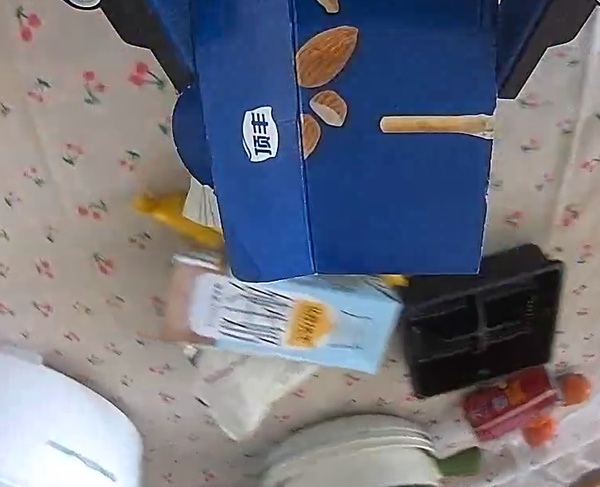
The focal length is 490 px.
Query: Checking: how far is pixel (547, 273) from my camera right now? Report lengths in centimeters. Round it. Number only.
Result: 30
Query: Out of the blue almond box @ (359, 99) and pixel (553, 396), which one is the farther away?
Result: pixel (553, 396)
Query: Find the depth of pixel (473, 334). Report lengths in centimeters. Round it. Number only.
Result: 33
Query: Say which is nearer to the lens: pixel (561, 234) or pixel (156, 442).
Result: pixel (561, 234)
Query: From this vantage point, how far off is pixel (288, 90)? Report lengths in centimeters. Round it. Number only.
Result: 11
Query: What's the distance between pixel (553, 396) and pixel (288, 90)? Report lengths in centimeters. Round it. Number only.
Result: 38
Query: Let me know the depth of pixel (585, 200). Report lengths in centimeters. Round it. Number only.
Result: 29
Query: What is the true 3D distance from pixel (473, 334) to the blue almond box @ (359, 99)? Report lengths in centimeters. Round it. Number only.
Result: 26
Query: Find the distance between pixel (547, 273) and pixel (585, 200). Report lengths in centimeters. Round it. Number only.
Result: 6
